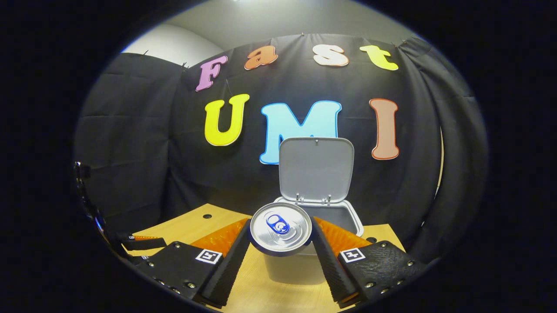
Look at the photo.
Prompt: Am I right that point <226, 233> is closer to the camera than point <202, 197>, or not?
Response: Yes.

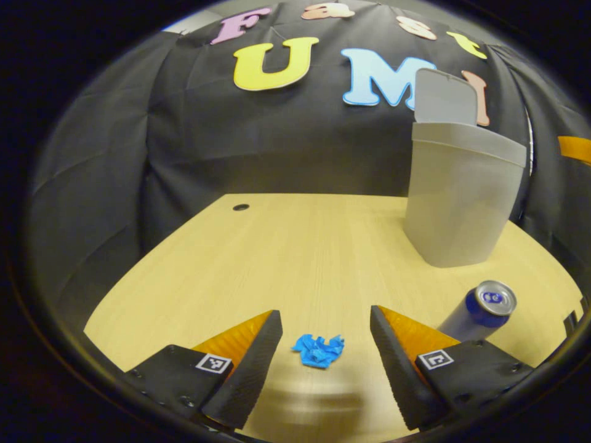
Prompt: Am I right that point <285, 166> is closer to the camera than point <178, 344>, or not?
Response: No.

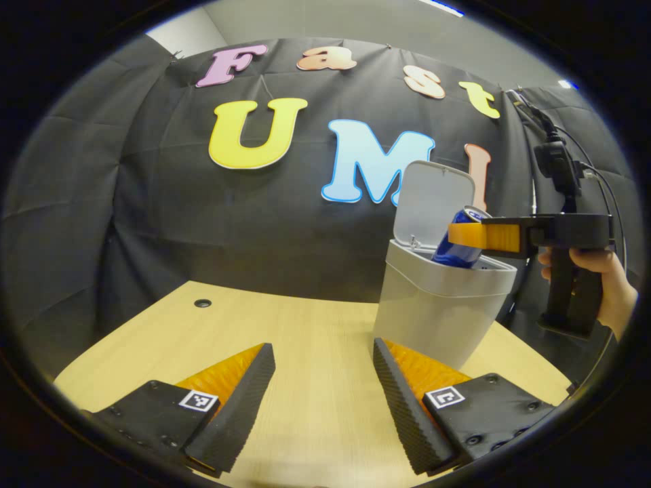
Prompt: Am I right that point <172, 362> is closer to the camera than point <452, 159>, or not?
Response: Yes.

